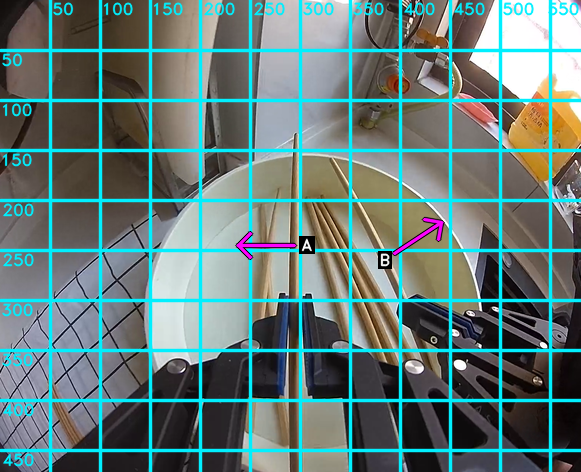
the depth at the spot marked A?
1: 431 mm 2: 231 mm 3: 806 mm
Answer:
2
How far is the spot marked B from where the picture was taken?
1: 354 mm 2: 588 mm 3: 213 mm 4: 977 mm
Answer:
3
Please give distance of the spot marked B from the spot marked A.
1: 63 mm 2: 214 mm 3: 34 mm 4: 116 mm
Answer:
2
